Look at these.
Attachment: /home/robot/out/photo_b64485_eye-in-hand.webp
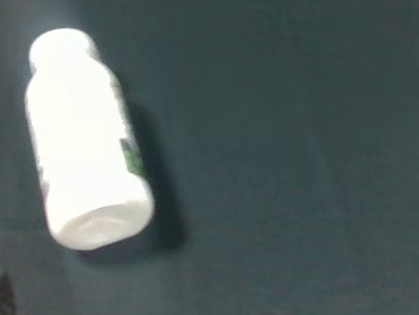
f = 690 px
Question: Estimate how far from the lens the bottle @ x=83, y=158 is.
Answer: approx. 40.1 cm

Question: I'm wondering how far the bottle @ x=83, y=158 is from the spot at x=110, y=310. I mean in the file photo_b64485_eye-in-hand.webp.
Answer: approx. 8.6 cm

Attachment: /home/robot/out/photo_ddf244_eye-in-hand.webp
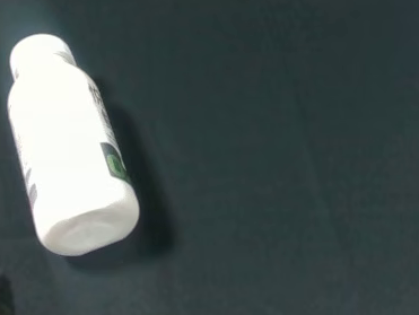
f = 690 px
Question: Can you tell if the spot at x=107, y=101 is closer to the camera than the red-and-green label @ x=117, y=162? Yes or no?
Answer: no

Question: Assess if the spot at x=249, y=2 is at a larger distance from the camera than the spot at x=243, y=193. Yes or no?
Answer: yes

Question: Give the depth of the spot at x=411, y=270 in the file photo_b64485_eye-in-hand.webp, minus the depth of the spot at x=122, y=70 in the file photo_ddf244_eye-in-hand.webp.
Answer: -10.9 cm

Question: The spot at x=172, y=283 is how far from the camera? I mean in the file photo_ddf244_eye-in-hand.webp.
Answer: approx. 39.8 cm

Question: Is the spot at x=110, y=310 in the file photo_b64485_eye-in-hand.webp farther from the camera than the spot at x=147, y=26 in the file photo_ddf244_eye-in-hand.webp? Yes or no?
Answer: no

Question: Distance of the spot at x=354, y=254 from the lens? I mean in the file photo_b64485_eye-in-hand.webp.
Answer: approx. 40.6 cm

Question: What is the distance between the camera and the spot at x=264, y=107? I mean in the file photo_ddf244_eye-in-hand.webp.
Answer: approx. 47.9 cm

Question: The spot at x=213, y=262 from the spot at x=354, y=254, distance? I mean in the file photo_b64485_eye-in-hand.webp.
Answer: approx. 8.3 cm

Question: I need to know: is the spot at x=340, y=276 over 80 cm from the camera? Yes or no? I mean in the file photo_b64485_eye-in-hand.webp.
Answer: no

